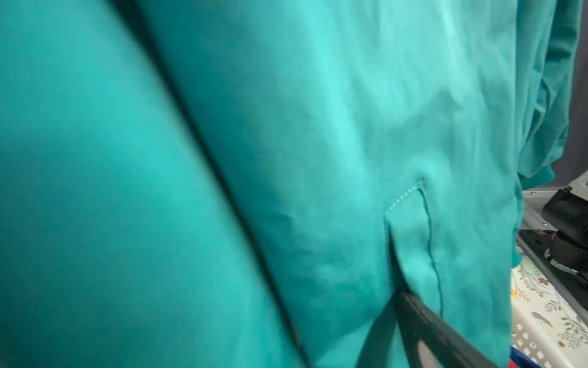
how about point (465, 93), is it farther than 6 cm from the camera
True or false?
true
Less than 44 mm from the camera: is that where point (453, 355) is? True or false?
false
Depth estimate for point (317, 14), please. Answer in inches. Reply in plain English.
Point (317, 14) is at a depth of 1.9 in.
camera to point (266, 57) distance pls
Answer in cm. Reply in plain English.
Point (266, 57) has a depth from the camera of 4.4 cm.
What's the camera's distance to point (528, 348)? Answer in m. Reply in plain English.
Measured from the camera, point (528, 348) is 0.328 m away.
